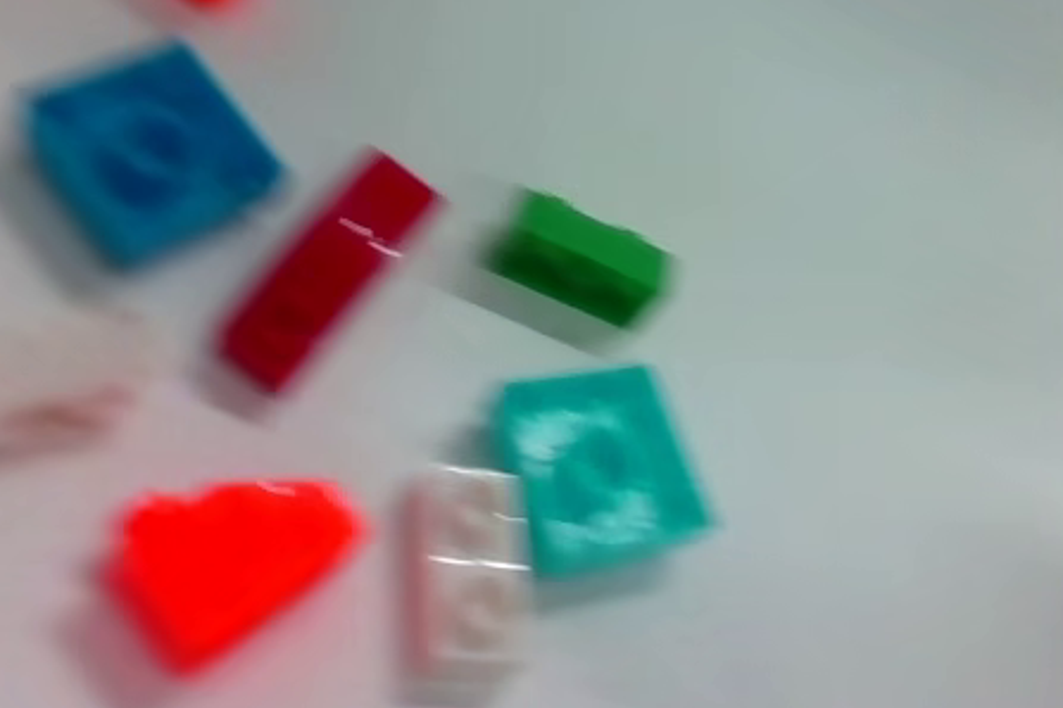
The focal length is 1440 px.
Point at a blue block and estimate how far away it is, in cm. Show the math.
Location: (155, 160)
Endpoints: (58, 193), (235, 105)
Apparent size = √((235 − 58)² + (193 − 105)²) = 198 px
Physical size ≈ 3.3 cm
Distance = focal length × physical size ÷ apparent size = 1440 × 3.3 ÷ 198 = 24.0 cm
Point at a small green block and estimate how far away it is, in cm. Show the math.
Location: (588, 440)
Endpoints: (568, 377), (629, 562)
Apparent size = √((629 − 568)² + (562 − 377)²) = 195 px
Physical size ≈ 3.3 cm
Distance = focal length × physical size ÷ apparent size = 1440 × 3.3 ÷ 195 = 24.4 cm
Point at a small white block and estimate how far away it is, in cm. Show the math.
Location: (472, 576)
Endpoints: (472, 471), (472, 683)
Apparent size = 683 − 471 = 212 px
Physical size ≈ 3.2 cm
Distance = focal length × physical size ÷ apparent size = 1440 × 3.2 ÷ 212 = 21.7 cm
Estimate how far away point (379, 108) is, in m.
0.281
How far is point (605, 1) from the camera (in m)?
0.326
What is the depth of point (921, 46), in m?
0.366
